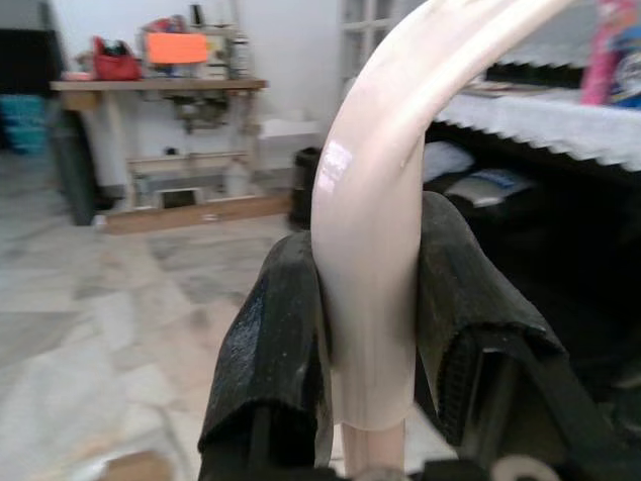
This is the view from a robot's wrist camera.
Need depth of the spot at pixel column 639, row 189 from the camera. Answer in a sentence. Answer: It's roughly 36.3 inches from the lens.
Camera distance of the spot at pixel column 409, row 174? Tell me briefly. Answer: Approximately 2.7 inches.
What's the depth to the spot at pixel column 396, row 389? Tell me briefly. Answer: 3.6 inches, roughly.
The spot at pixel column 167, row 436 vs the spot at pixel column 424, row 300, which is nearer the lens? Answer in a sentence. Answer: The spot at pixel column 424, row 300 is closer to the camera.
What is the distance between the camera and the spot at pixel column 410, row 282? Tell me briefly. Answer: Estimated at 2.9 inches.
